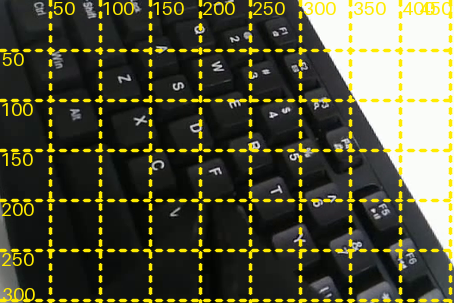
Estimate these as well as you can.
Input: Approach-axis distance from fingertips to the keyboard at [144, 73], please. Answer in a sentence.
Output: In the pointing direction, the distance still to close between the jaws and the keyboard at [144, 73] is 0.065 meters.
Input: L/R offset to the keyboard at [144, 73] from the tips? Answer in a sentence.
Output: The left/right gap between the gripper fingers and the keyboard at [144, 73] measures 0.024 meters to the left.
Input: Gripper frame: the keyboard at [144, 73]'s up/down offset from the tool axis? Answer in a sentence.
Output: The up/down offset of the keyboard at [144, 73] from the tool axis, in the tool frame, is 0.037 meters up.
